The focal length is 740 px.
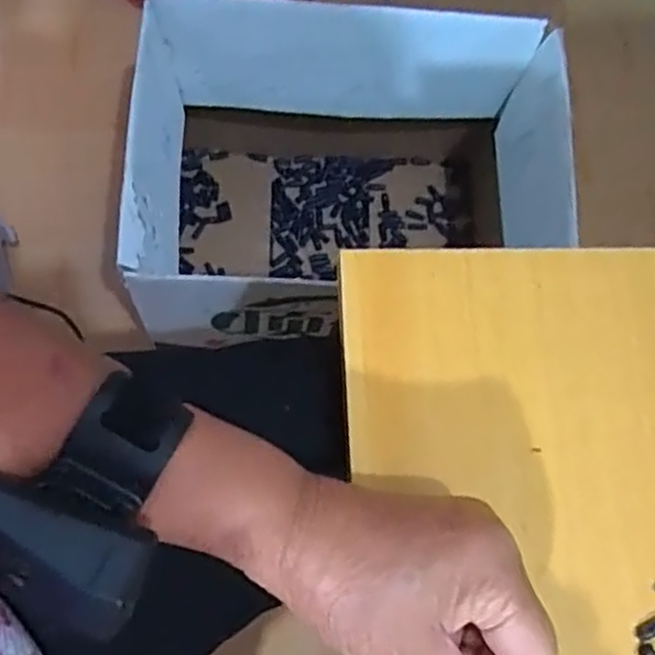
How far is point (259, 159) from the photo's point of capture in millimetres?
956

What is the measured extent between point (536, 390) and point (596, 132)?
756 mm

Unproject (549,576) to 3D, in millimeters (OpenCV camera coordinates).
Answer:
(100, 113, 344)

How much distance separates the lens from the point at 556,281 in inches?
15.20

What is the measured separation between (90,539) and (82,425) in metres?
0.04

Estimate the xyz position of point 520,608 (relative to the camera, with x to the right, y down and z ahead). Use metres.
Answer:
(0.071, 0.104, 0.279)

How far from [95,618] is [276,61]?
626mm

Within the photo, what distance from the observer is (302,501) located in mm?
287

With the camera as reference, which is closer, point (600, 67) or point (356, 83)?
point (356, 83)

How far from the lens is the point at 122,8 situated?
39.44 inches

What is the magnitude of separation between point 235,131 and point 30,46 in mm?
330

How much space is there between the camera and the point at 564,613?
34.1 cm

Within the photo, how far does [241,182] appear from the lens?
92.8cm

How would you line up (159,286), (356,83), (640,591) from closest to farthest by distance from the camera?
(640,591) < (159,286) < (356,83)

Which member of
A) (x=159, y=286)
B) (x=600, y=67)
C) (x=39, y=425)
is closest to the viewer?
(x=39, y=425)

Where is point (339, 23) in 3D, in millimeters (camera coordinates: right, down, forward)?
(11, -291, 703)

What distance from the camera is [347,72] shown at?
75.3 cm

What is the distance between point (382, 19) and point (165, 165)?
25.1 cm

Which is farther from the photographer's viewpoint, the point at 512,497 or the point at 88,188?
the point at 88,188

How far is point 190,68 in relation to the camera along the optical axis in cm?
74.7

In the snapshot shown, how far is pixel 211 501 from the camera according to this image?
10.67 inches

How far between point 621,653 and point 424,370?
152mm

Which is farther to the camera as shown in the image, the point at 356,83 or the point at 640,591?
the point at 356,83
